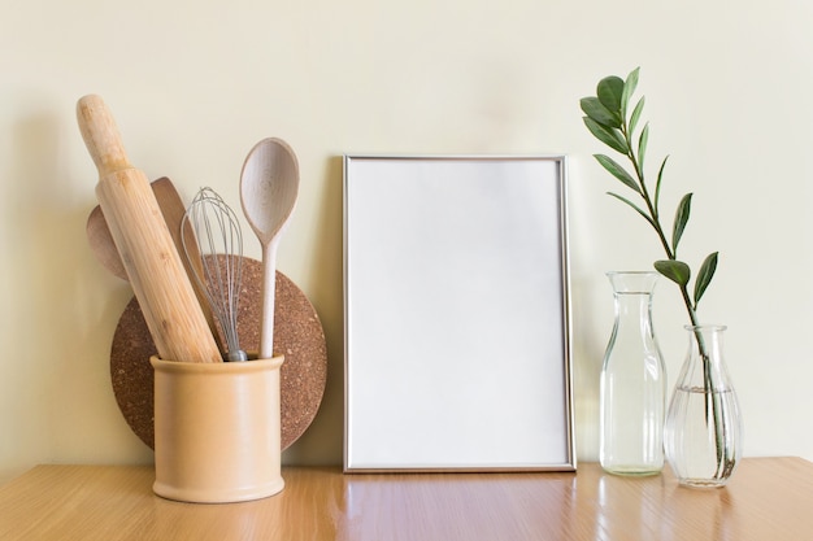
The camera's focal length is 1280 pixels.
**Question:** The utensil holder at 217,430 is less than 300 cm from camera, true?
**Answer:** yep

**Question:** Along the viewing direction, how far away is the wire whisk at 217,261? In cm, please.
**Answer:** 124

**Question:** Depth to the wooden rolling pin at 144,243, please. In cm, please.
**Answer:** 114

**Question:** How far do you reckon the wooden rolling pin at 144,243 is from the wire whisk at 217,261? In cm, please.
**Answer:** 11

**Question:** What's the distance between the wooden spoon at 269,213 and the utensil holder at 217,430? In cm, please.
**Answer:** 21

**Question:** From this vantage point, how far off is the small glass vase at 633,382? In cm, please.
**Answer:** 122

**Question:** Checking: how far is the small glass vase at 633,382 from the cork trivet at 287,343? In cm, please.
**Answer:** 33

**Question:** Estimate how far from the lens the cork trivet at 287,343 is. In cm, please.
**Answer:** 123

